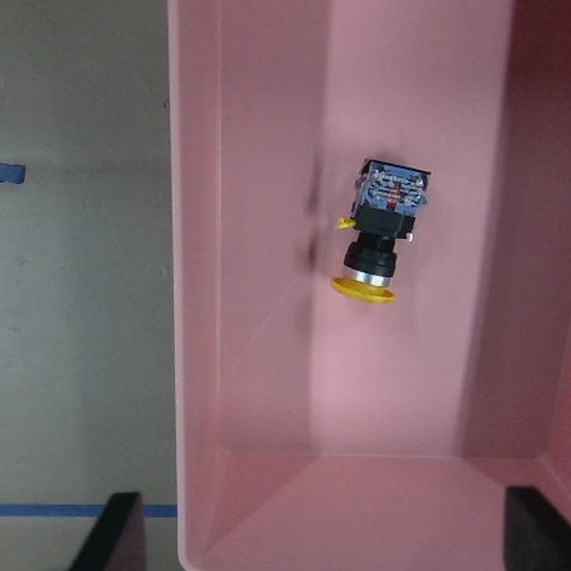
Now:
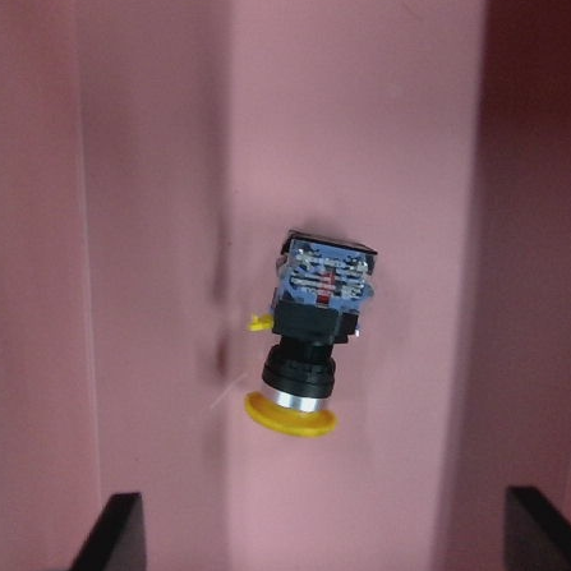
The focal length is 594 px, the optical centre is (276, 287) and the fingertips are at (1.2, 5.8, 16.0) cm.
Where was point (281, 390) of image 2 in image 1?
[358, 270]
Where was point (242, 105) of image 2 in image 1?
[334, 68]
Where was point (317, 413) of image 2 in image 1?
[382, 288]
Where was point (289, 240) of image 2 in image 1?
[368, 164]
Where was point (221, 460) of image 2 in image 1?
[308, 327]
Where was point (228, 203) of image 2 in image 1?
[321, 140]
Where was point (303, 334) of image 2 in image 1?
[375, 230]
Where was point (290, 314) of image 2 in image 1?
[367, 216]
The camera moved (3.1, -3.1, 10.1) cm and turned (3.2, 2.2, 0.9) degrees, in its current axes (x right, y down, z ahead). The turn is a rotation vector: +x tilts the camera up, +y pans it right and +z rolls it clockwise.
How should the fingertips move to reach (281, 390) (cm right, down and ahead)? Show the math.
Match in image 1: (358, 270)
Lens distortion: small
Corrected for the turn = (358, 270) rotated by (-3.2, -2.2, -0.9) degrees = (335, 302)
Disparity in y = 302 - 390 = -88 px
Pixels from centre = 302 - 287 = 15 px
Depth = (focal length × move down - pixels from centre × move ahead) / disparity = (594 × (-3.1) - 15 × 10.1) / (-88) = (-1841.4 - 151.5) / (-88) = -1992.9 / (-88) = 22.6 cm
Right of the camera = (x - centre x) × depth / focal length = (281 - 276) × 22.6 / 594 = 0.2 cm
Down from the camera = (y - centre y) × depth / focal length = (390 - 287) × 22.6 / 594 = 3.9 cm
From the fingertips = (right, down, depth) - fingertips = (0.2, 3.9, 22.6) - (1.2, 5.8, 16.0) = (-1.0, -1.9, 6.6) cm
Would the fingertips close on that exact spot? no
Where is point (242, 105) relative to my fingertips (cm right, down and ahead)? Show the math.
Match in image 1: (334, 68)
Lens distortion: small
Corrected for the turn = (334, 68) rotated by (-3.2, -2.2, -0.9) degrees = (307, 105)
Disparity in x = 307 - 242 = 65 px
Pixels from centre = 307 - 276 = 31 px
Depth = (focal length × move right - pixels from centre × move ahead) / disparity = (594 × 3.1 - 31 × 10.1) / 65 = (1841.4 - 313.1) / 65 = 1528.3 / 65 = 23.5 cm
Right of the camera = (x - centre x) × depth / focal length = (242 - 276) × 23.5 / 594 = -1.3 cm
Down from the camera = (y - centre y) × depth / focal length = (105 - 287) × 23.5 / 594 = -7.2 cm
From the fingertips = (right, down, depth) - fingertips = (-1.3, -7.2, 23.5) - (1.2, 5.8, 16.0) = (-2.5, -13.0, 7.5) cm
Would the fingertips close on that exact spot? no
